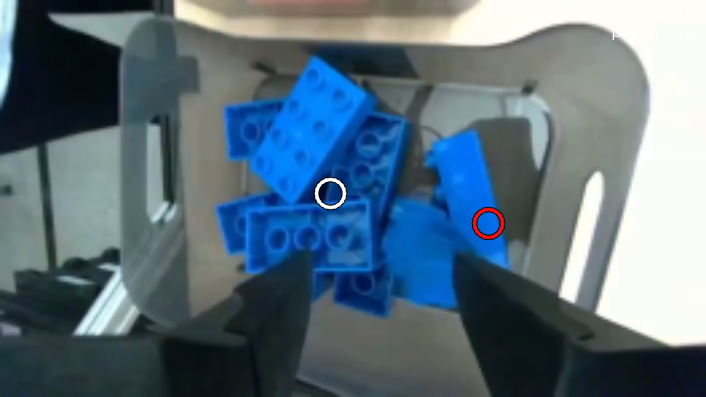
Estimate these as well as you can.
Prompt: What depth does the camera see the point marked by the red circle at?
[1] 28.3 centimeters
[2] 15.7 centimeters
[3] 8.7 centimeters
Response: 2

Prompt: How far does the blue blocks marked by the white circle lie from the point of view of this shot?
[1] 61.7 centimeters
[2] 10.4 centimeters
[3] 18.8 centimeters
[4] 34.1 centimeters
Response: 3

